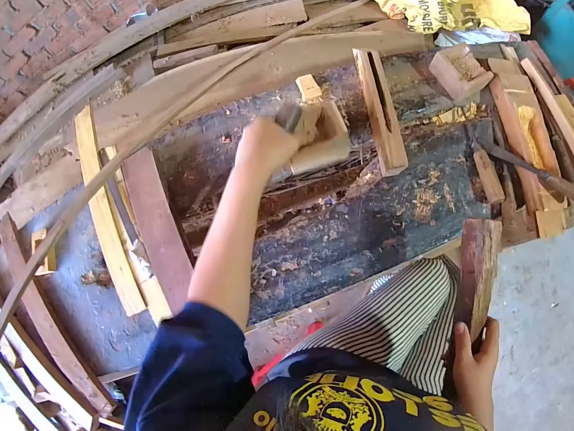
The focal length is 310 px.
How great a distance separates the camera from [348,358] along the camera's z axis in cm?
45.8

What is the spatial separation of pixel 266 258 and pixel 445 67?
488 mm

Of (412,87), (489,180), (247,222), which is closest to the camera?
(247,222)

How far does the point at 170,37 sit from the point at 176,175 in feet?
3.042

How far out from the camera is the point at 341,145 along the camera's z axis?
472 millimetres

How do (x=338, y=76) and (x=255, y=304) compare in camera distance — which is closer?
(x=255, y=304)

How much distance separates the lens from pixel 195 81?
33.92 inches

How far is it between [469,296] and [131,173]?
23.19 inches

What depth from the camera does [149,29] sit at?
0.969 m

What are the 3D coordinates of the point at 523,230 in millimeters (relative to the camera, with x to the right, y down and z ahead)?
(638, 33, 671)

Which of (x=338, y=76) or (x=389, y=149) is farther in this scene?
(x=338, y=76)

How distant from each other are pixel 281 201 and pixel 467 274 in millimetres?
457

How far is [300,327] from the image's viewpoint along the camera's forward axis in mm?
1121

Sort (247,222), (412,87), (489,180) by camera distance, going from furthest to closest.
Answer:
(412,87), (489,180), (247,222)

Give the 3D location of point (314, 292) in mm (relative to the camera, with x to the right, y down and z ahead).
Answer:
(43, 124, 491)

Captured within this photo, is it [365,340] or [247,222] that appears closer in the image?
[247,222]

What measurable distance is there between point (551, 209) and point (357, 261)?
0.392 meters

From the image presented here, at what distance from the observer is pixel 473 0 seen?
3.091 feet

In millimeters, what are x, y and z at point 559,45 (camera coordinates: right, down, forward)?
(1400, -994, 1012)

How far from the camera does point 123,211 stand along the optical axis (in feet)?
1.754

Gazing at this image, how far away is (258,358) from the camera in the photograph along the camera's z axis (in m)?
1.095

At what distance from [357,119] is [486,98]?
314 mm

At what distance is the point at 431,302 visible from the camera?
1.899 feet
